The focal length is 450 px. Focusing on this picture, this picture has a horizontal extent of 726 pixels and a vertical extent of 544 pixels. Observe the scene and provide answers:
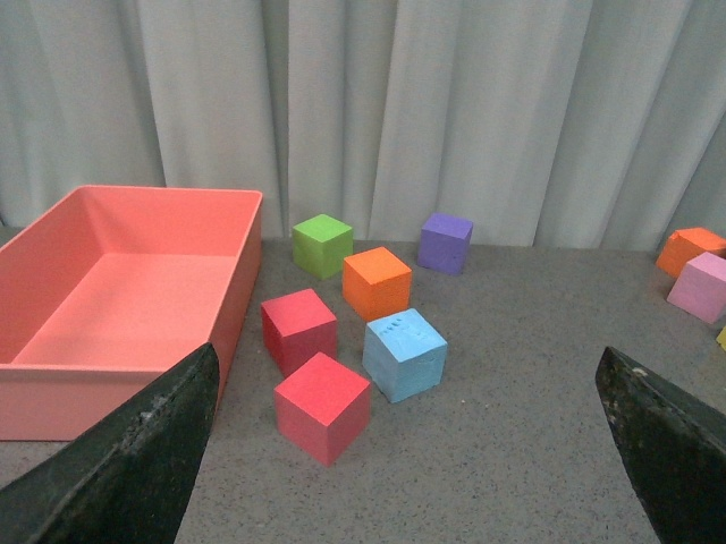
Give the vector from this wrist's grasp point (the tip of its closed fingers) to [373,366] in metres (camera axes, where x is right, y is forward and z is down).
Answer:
(0.001, 0.365, 0.072)

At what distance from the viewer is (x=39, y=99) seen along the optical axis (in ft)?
2.00

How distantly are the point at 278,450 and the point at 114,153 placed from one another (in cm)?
49.7

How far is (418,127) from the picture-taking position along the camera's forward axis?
2.063 feet

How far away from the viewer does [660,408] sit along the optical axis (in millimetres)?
79

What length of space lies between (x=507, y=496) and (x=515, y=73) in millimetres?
508

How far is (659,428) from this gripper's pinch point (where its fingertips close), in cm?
4.9

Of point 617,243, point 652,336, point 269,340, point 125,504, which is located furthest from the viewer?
point 617,243

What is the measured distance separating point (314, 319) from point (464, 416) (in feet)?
0.58

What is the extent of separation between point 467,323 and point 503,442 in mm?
174

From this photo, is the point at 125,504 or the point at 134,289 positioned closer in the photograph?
the point at 125,504

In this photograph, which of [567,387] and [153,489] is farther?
[567,387]

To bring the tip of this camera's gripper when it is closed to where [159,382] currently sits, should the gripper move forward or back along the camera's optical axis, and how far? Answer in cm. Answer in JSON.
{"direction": "back", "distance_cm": 1.9}

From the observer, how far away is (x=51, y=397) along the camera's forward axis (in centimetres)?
34.9

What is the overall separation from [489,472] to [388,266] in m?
0.25

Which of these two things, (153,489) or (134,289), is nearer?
(153,489)

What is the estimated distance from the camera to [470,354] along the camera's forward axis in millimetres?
518

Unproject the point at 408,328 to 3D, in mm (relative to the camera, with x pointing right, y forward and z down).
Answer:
(47, 458, 50)

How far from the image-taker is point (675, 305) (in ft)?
2.05

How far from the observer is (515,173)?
663 millimetres

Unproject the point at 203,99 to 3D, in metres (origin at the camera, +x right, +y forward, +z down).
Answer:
(-0.214, 0.608, -0.243)

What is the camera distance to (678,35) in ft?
1.85

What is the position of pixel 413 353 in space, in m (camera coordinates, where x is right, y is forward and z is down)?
(0.048, 0.429, 0.070)

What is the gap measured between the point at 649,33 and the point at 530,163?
206mm

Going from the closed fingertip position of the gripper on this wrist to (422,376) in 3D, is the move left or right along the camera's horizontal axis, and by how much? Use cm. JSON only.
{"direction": "right", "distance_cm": 5.0}

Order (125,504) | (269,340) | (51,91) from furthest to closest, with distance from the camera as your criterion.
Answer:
(51,91) > (269,340) > (125,504)

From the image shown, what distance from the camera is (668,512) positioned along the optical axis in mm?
79
